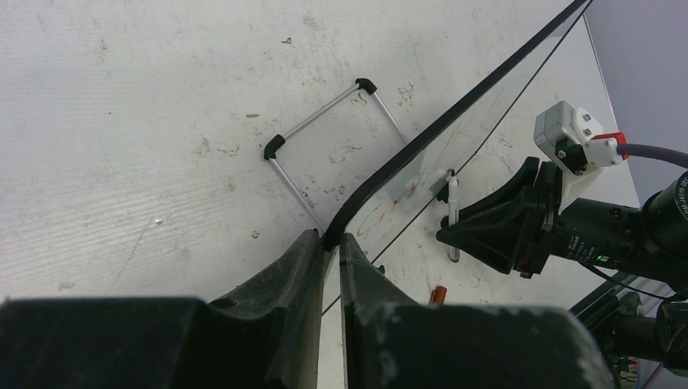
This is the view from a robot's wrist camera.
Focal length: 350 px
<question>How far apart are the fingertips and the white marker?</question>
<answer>29.7 centimeters</answer>
